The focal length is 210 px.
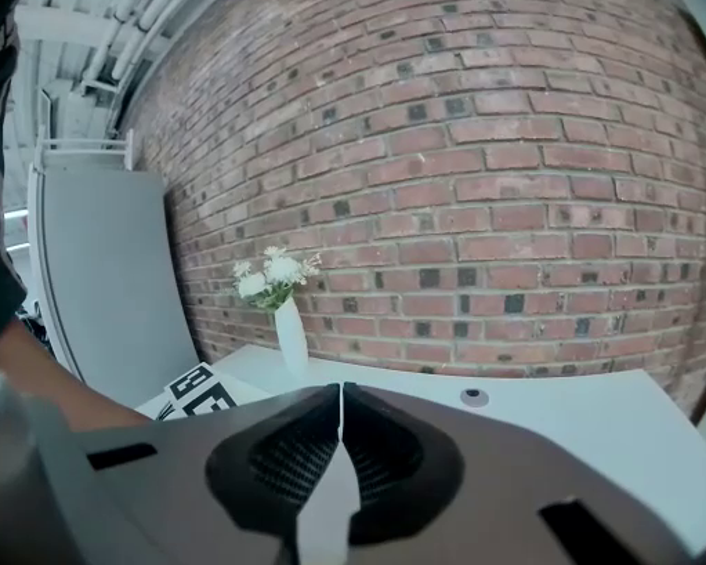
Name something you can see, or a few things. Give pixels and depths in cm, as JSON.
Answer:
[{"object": "vase", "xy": [290, 334], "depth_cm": 51.8}]

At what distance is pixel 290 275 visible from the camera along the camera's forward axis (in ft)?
1.47

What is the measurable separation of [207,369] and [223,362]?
488 millimetres

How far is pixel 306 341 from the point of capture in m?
0.55

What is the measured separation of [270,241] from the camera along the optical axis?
22.17 inches

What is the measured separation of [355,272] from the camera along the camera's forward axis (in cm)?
48.9

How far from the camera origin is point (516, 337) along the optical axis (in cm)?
38.1

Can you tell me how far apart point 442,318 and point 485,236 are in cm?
19.2

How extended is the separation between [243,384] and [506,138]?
781mm

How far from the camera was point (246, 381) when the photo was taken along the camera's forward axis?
19.52 inches

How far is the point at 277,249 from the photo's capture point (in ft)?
1.54

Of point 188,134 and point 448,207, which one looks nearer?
point 448,207

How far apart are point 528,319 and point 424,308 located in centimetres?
22.7

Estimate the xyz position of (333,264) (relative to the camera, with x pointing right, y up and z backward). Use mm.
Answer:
(-47, 44, -505)

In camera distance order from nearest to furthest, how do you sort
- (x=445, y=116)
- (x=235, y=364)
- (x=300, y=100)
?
(x=445, y=116) < (x=300, y=100) < (x=235, y=364)

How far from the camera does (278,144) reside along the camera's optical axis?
47.9cm

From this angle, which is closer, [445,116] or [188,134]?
[445,116]

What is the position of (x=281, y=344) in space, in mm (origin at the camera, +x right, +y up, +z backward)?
(-194, -169, -534)
